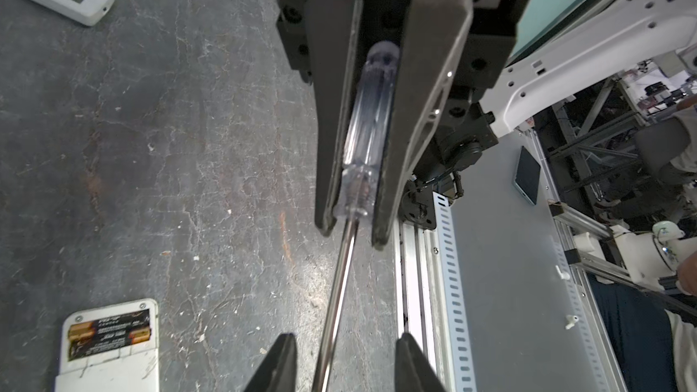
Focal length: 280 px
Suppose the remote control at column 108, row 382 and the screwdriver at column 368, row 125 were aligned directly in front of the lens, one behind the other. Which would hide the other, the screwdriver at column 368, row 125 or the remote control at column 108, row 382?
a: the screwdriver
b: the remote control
a
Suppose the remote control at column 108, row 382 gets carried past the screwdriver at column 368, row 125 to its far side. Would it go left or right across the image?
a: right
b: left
a
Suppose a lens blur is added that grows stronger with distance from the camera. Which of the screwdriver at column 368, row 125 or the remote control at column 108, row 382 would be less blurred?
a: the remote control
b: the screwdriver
b
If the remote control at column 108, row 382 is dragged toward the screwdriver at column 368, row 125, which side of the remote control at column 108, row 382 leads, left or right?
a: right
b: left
a
